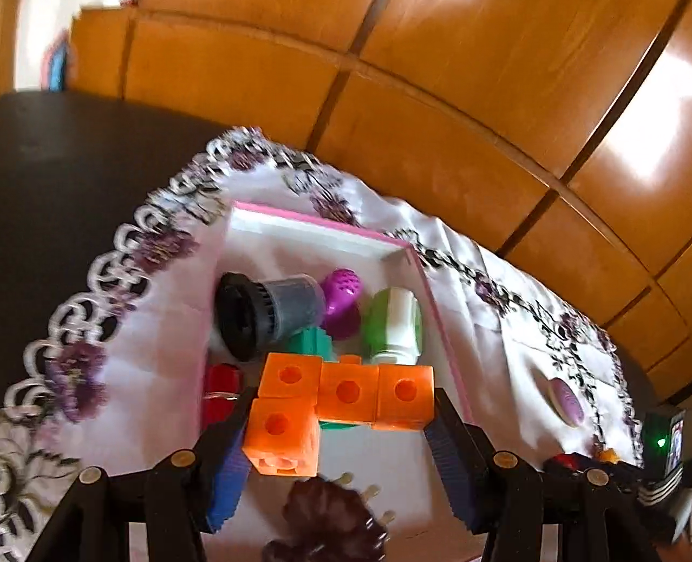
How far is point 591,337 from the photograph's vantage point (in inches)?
20.02

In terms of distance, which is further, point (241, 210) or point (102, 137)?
point (102, 137)

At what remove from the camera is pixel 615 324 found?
619mm

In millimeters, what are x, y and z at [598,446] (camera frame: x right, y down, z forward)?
(357, 223, 324)

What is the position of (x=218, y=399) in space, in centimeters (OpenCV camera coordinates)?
(-7.3, 6.7, 17.2)

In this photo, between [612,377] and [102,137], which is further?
[612,377]

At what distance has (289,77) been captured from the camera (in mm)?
424

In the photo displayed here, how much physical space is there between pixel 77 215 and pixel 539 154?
61.2 cm

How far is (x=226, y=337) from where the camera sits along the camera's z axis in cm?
21.4

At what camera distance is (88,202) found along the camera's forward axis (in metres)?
0.258

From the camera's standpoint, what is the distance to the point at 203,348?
18.7 cm

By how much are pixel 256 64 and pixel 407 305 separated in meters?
0.425

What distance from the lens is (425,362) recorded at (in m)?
0.283

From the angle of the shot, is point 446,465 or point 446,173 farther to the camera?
point 446,173

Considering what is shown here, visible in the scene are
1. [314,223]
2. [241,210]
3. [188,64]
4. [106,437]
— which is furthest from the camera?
[188,64]

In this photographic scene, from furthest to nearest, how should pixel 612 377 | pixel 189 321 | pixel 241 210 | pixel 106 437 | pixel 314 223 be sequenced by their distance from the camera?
pixel 612 377 > pixel 314 223 > pixel 241 210 > pixel 189 321 > pixel 106 437

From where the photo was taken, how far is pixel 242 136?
1.418ft

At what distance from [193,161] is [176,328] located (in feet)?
0.777

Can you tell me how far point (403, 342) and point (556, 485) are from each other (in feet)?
0.559

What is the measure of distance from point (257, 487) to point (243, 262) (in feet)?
0.591

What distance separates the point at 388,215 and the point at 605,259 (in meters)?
0.480

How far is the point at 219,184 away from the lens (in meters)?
0.344

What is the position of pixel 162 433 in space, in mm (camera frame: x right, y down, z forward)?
(-112, 91, 164)
